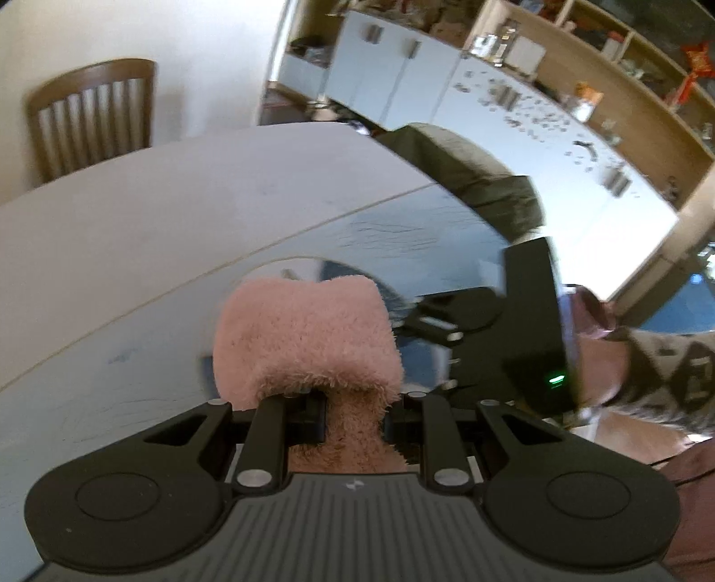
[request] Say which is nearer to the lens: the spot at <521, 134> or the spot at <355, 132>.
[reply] the spot at <355, 132>
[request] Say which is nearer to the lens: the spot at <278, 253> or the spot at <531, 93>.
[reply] the spot at <278, 253>
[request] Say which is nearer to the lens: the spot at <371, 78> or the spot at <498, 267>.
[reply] the spot at <498, 267>
